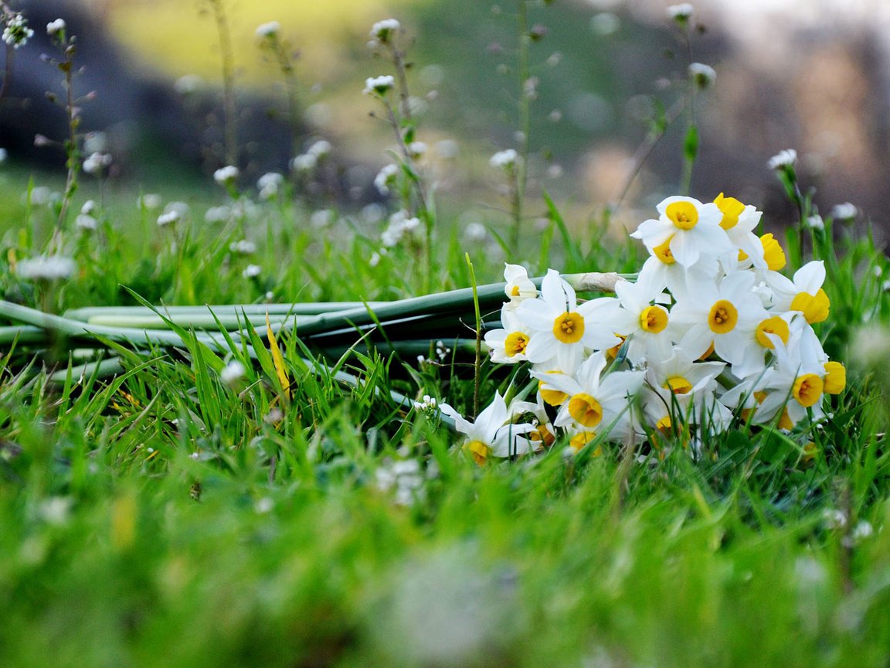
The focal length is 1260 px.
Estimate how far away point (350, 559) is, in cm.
31.8
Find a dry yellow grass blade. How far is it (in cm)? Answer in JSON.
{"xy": [278, 359], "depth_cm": 44.5}
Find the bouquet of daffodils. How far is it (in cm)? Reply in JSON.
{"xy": [664, 344], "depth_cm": 42.3}
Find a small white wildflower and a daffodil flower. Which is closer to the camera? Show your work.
Small white wildflower: pixel (46, 267), depth ~ 36.6 cm
Daffodil flower: pixel (596, 397), depth ~ 41.8 cm
Depths: 36.6 < 41.8
Closer to the camera: small white wildflower
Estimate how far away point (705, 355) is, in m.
0.44
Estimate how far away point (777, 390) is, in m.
0.43
